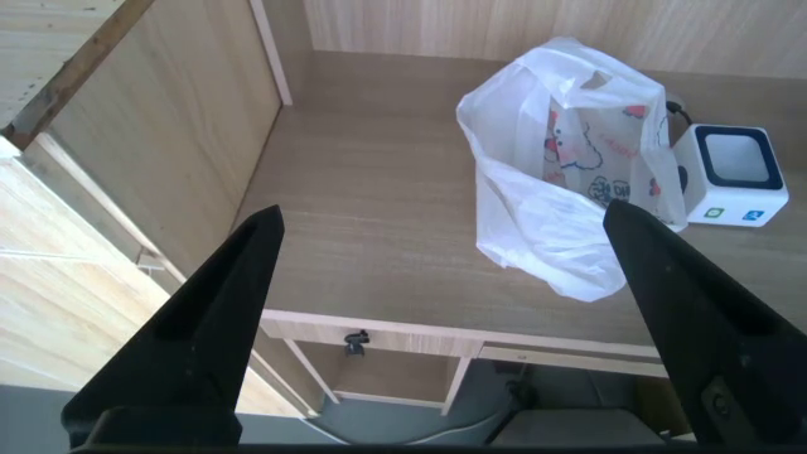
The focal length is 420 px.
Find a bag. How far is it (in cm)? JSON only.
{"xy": [561, 120], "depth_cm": 57.8}
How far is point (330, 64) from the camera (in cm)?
68.0
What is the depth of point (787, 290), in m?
0.46
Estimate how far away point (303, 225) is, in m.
0.51
